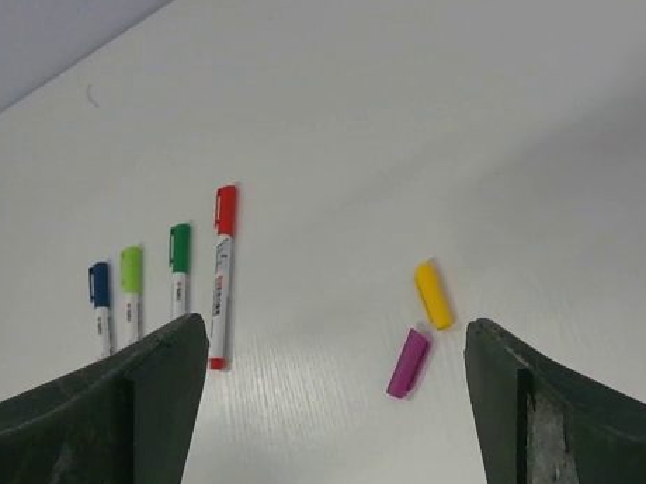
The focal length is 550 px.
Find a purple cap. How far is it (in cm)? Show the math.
Position in the image: (417, 344)
Edges: (396, 397), (421, 335)
Size in pixels = √((421 - 396)² + (397 - 335)²) = 67 px
True size ≈ 4.0 cm
Distance = focal length × true size / size in pixels = 550 × 4.0 / 67 = 32.8 cm
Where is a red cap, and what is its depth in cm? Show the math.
Position in the image: (226, 197)
Edges: (223, 233), (228, 185)
Size in pixels = √((228 - 223)² + (233 - 185)²) = 48 px
True size ≈ 3.8 cm
Distance = focal length × true size / size in pixels = 550 × 3.8 / 48 = 43.5 cm
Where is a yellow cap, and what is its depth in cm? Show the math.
Position in the image: (433, 295)
Edges: (421, 265), (444, 328)
Size in pixels = √((444 - 421)² + (328 - 265)²) = 67 px
True size ≈ 4.2 cm
Distance = focal length × true size / size in pixels = 550 × 4.2 / 67 = 34.5 cm
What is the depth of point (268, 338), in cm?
38.5
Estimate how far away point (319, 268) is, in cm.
38.3
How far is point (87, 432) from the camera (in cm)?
8.6
